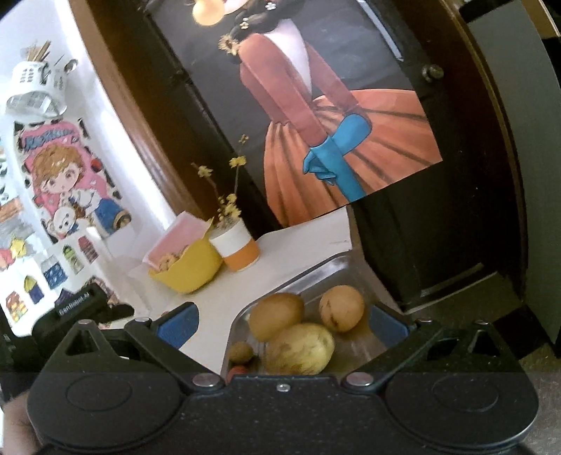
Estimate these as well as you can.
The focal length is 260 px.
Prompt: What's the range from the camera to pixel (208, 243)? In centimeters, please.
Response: The depth is 56.4 cm.

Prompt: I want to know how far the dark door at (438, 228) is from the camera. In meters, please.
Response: Around 0.800 m.

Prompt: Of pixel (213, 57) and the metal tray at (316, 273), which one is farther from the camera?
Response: Pixel (213, 57), it's more distant.

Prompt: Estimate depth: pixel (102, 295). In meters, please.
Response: Somewhere near 0.185 m.

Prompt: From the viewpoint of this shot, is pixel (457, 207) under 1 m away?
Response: Yep

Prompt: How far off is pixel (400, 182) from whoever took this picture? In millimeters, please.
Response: Looks like 760 mm.

